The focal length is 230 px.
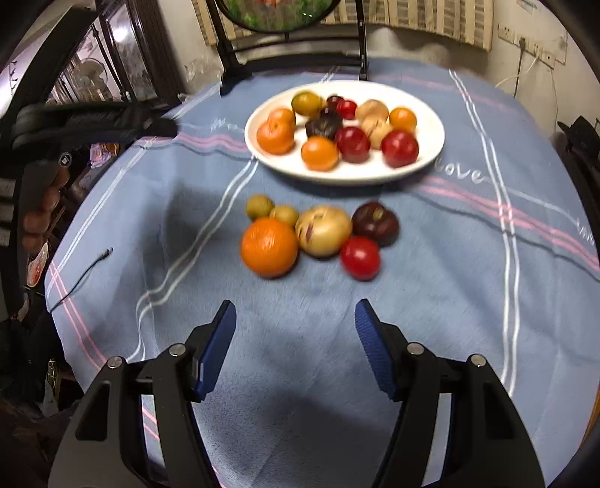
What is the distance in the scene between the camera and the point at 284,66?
0.432m

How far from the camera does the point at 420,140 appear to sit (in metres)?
0.234

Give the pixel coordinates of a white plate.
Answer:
[345,175]

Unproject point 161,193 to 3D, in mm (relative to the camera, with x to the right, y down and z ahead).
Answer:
(-191, -73, 280)

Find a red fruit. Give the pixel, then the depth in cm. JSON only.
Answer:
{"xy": [360, 258], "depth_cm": 15.9}

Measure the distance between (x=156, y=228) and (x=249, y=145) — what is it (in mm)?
149

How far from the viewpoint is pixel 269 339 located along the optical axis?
160 millimetres

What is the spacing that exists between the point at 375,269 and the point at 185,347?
133 mm

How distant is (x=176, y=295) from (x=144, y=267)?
0.063m

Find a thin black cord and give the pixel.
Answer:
(86, 268)

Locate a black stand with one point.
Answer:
(360, 45)

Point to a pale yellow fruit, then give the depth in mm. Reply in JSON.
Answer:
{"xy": [323, 231], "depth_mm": 167}

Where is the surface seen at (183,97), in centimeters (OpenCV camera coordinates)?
(-70.9, -92.5, 109.6)

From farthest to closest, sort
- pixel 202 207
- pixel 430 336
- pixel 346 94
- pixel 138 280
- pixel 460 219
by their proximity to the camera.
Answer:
pixel 346 94 → pixel 202 207 → pixel 138 280 → pixel 460 219 → pixel 430 336

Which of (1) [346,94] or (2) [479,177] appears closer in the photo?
(2) [479,177]

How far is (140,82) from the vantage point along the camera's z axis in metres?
1.063

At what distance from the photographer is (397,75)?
1.219 feet

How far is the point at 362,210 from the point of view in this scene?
0.189 meters

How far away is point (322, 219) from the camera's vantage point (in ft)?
0.560

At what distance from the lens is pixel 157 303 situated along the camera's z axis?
180 mm

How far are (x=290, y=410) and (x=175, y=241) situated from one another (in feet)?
0.656

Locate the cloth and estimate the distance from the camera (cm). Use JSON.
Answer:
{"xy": [468, 301], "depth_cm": 14.2}

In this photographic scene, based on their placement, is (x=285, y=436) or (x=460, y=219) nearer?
(x=285, y=436)
